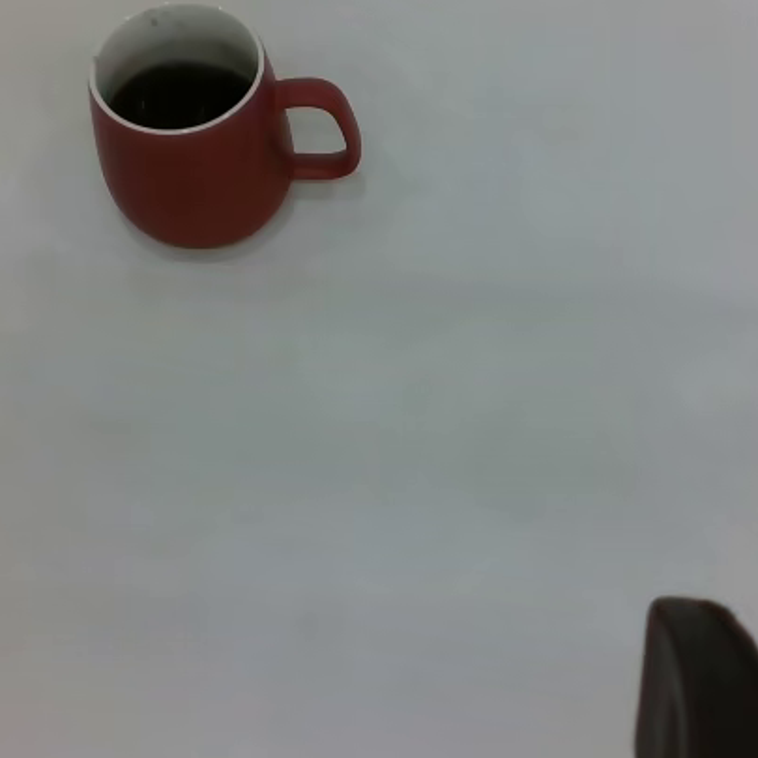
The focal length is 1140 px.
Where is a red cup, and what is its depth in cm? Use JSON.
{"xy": [195, 167], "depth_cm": 50.8}
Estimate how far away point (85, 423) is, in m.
0.52
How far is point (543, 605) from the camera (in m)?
0.48
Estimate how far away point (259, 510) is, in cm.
49.9
